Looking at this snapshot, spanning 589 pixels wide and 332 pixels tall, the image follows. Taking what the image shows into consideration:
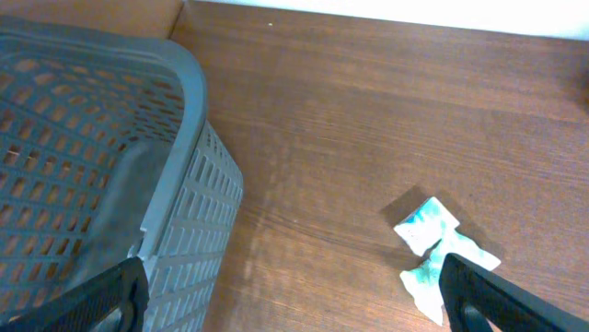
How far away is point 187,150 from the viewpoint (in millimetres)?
224

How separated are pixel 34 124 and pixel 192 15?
39.5 cm

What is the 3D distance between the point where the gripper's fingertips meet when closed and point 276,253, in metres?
0.390

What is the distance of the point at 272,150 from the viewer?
1.704ft

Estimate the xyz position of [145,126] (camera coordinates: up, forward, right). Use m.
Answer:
(0.064, 0.478, -0.240)

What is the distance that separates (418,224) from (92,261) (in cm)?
52.0

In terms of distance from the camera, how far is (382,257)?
0.445 metres

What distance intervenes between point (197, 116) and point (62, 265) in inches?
16.01

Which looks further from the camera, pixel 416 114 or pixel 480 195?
pixel 416 114

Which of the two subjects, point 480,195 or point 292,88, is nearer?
point 480,195

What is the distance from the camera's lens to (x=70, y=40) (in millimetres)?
282

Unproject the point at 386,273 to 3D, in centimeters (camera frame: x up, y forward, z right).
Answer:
(-15.7, 43.9, 13.4)

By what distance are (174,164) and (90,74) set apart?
0.204 metres

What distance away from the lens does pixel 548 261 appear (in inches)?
16.23

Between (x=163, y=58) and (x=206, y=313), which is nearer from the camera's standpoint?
(x=163, y=58)

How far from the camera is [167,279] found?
272mm

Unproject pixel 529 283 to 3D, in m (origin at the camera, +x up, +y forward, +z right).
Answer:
(-0.161, 0.408, 0.324)

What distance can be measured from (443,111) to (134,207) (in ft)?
1.795

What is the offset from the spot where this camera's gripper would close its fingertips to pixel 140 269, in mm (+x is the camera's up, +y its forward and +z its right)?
(1, -1, -48)

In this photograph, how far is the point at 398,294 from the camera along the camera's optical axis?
42.9 centimetres

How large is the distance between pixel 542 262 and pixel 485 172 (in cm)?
14.2

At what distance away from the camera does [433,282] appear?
0.409 meters

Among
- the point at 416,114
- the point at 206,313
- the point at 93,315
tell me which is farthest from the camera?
the point at 416,114

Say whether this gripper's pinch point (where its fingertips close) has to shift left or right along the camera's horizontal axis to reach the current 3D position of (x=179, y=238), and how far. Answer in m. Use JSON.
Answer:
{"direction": "left", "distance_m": 0.105}

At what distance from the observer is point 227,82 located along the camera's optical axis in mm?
573

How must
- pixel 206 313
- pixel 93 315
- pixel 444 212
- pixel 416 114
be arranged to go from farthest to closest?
pixel 416 114
pixel 206 313
pixel 444 212
pixel 93 315

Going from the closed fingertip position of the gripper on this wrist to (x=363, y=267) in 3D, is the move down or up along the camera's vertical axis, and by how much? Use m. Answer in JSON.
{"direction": "down", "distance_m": 0.117}
